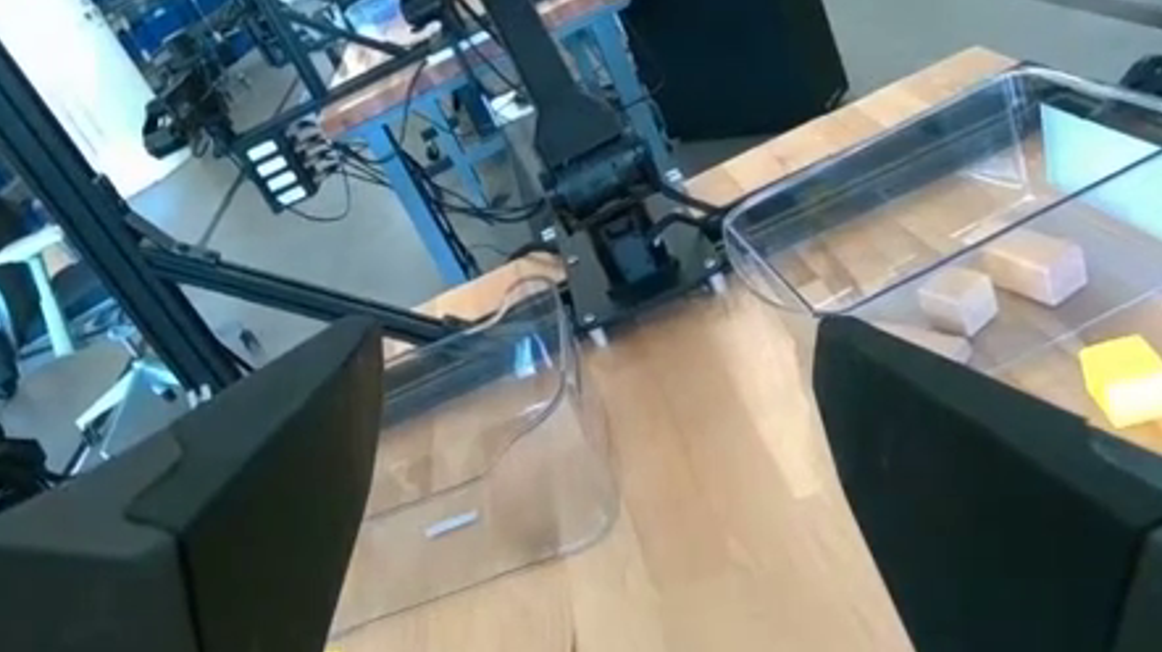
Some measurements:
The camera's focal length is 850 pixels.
Suppose the camera faces due south. Is the tan block seen at (952, 298) on the west or east side of the yellow block seen at (1129, 377)?
east
If you traced a finger across the picture starting from its left side, would it hit the yellow block seen at (1129, 377) after the tan block seen at (952, 298)?
yes
